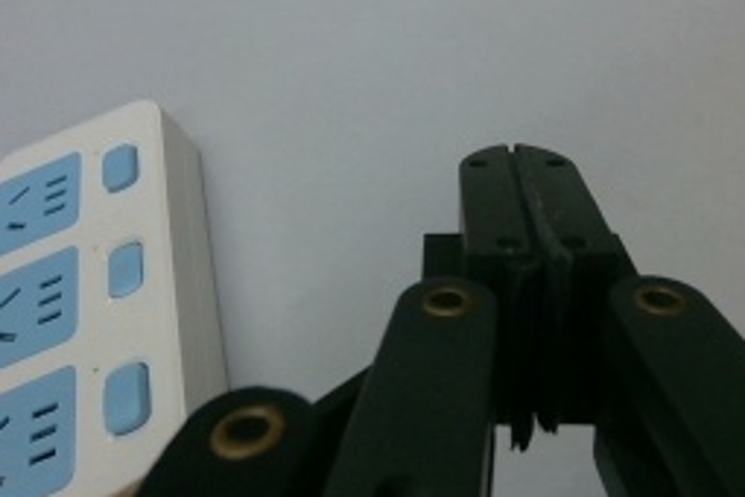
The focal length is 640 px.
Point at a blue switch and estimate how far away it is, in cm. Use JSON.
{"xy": [127, 393], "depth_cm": 17.2}
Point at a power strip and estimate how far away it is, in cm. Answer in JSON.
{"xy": [94, 366], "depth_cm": 17.9}
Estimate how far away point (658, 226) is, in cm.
20.1
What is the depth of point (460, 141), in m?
0.234
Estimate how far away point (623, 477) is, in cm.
7.0
